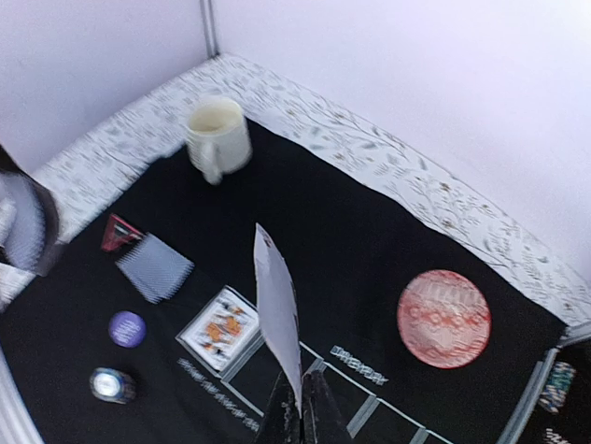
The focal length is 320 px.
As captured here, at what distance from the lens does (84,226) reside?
0.441m

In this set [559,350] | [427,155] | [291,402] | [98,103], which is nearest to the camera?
[291,402]

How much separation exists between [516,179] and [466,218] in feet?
0.350

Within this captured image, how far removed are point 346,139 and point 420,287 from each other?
0.299 metres

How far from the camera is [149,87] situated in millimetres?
675

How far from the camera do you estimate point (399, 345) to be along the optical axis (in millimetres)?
355

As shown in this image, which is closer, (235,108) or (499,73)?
(499,73)

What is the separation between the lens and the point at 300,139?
1.783 feet

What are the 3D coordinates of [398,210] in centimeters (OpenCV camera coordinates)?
(15.3, -1.7, 45.9)

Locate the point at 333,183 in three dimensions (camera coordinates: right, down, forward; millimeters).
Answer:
(59, -59, 485)

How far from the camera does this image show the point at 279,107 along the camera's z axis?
0.591 metres

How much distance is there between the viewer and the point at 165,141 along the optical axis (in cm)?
54.2

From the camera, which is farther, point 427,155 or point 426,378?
point 427,155

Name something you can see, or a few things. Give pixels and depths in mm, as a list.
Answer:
- card (276, 306): 95 mm
- cream mug (218, 138): 437 mm

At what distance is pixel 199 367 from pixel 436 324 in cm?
29.5

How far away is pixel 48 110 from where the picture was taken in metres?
0.502

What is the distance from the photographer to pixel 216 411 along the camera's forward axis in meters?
0.312

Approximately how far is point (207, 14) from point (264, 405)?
0.804 m
